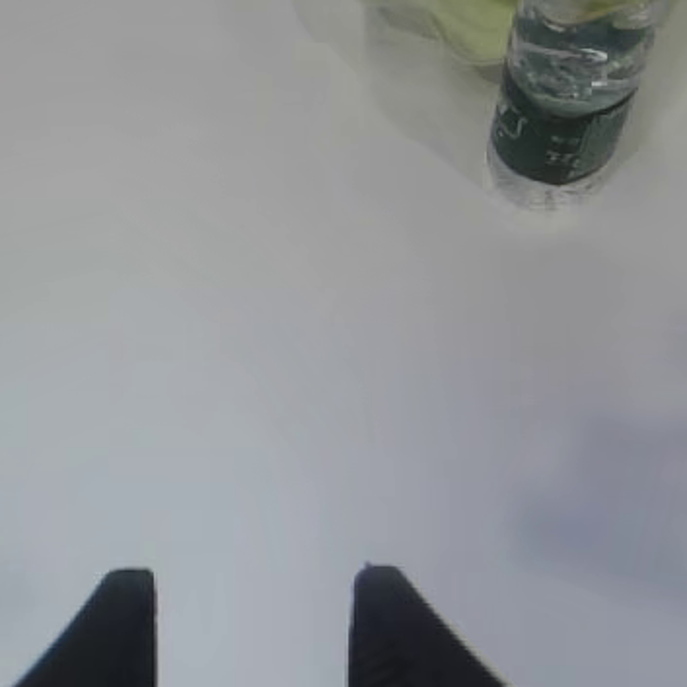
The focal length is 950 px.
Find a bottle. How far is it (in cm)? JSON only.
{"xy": [590, 6], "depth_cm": 38.5}
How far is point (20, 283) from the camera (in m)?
0.515
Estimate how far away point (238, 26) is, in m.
0.567
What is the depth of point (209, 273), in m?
0.503
